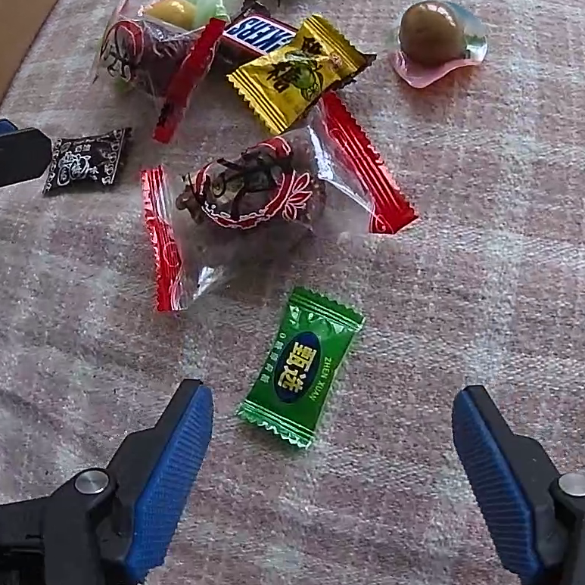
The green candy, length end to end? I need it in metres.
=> Approximately 0.047 m
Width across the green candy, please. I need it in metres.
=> Approximately 0.022 m
